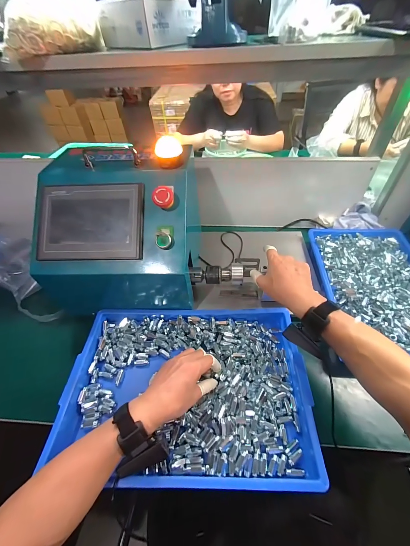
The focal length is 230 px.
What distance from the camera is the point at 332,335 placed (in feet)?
1.16

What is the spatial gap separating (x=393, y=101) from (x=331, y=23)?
0.21 m

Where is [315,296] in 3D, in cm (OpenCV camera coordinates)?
(18.9, 4.0, 38.8)

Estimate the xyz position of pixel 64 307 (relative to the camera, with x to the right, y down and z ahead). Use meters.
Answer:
(-0.328, 0.079, 0.562)

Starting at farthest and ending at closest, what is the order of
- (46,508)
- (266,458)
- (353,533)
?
(353,533) → (266,458) → (46,508)

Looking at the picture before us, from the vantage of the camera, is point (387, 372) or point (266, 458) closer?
point (387, 372)

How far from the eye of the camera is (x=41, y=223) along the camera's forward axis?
452 millimetres

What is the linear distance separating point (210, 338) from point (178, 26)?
61.3cm

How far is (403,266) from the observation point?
0.53 meters

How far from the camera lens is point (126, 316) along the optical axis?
0.54m

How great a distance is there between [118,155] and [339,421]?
26.99 inches

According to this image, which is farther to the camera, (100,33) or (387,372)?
(100,33)

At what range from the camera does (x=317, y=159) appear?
2.091ft

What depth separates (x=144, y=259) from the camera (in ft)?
1.45

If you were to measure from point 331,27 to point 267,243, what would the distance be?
0.49 meters

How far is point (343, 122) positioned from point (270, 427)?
1326 mm

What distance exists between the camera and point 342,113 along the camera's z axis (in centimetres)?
106.4

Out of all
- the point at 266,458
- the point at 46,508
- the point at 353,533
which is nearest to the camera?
the point at 46,508

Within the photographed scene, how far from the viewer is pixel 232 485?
343 mm

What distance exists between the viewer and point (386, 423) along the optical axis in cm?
38.5

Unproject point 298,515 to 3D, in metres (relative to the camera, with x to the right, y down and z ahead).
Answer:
(0.184, 0.472, 0.459)

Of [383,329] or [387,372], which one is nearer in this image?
[387,372]

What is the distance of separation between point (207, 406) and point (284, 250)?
456mm
